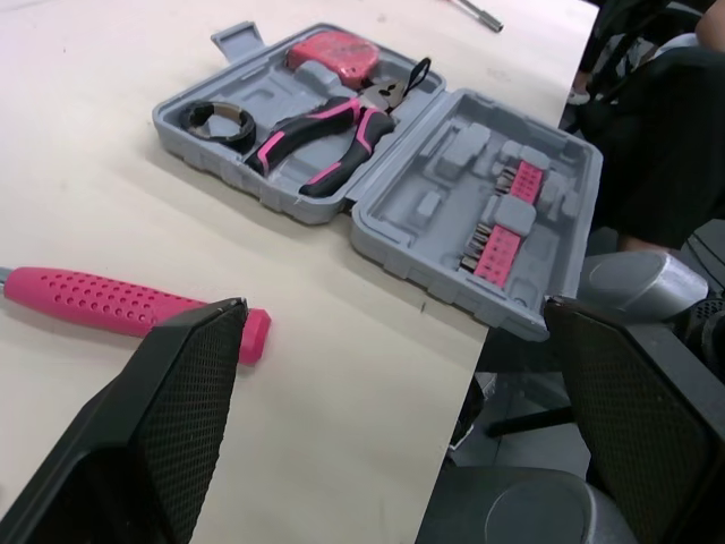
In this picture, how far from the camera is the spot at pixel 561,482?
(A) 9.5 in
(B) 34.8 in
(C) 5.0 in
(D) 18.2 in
A

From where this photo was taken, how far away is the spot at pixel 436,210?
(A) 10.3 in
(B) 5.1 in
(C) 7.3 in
A

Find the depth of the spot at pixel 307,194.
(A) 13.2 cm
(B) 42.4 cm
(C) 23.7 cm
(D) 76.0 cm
C

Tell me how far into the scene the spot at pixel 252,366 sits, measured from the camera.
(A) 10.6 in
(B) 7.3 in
B

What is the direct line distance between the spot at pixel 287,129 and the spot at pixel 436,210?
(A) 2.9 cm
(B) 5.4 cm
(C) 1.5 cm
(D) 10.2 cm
D

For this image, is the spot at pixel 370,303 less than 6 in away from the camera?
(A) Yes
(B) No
B

